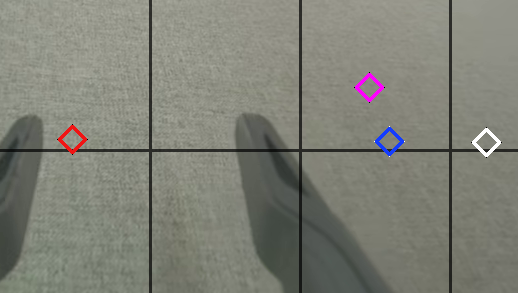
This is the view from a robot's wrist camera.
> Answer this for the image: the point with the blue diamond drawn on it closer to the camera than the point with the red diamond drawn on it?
no
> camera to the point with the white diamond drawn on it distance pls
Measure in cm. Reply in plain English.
The point with the white diamond drawn on it lies at roughly 23.0 centimeters from the camera.
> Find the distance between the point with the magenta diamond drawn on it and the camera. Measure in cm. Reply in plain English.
The estimated depth of the point with the magenta diamond drawn on it from the camera is 23.2 centimeters.
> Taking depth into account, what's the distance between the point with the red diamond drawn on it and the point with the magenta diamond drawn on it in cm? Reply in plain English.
From the point with the red diamond drawn on it to the point with the magenta diamond drawn on it it is 13.8 centimeters.
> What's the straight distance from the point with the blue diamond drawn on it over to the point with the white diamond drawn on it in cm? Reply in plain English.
The distance from the point with the blue diamond drawn on it to the point with the white diamond drawn on it is 5.0 centimeters.
